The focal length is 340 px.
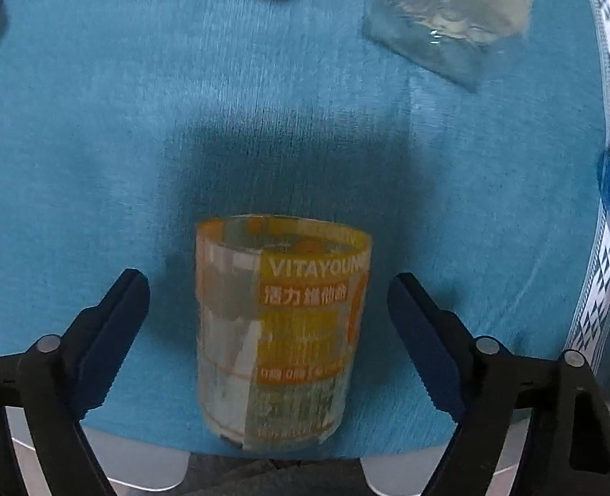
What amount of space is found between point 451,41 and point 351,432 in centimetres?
20.7

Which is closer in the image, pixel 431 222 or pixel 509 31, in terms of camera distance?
pixel 509 31

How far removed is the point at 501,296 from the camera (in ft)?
0.551

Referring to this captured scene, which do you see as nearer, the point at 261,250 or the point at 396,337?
the point at 261,250

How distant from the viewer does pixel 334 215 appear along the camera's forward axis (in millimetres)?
144

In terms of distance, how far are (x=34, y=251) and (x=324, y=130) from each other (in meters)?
0.153

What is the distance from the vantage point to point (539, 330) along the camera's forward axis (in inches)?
7.13

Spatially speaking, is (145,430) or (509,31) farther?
(145,430)

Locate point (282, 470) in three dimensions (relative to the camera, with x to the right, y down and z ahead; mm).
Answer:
(-9, 137, 175)

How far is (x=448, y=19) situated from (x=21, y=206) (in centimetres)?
21.3

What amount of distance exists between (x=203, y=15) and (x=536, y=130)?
0.178 meters

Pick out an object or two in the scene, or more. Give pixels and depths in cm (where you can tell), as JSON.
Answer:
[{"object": "yellow-orange printed label", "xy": [282, 331], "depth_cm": 9.1}, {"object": "desk", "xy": [140, 464]}]

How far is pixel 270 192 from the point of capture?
0.454 ft

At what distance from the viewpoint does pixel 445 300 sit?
0.533 ft

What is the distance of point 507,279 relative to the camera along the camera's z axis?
0.166 metres

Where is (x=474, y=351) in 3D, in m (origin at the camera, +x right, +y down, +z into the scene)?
(0.043, 0.028, 0.077)

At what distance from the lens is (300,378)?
97 mm

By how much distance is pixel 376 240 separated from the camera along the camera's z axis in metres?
0.149
